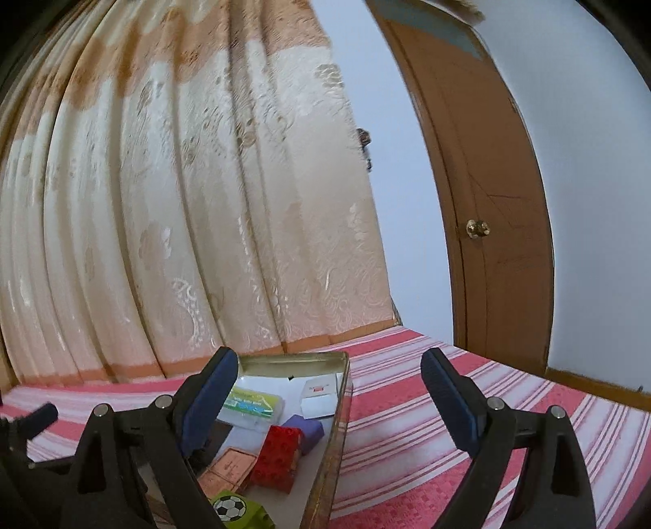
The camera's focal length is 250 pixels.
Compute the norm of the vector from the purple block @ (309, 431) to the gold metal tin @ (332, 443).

Roughly 55 millimeters.

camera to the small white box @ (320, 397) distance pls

239 millimeters or so.

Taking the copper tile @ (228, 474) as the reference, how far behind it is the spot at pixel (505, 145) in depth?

Estimated 603 millimeters.

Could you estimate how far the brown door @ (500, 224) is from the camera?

The camera is 746 millimeters from the brown door @ (500, 224).

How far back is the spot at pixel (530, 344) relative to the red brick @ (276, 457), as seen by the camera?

Around 706 millimeters deeper.

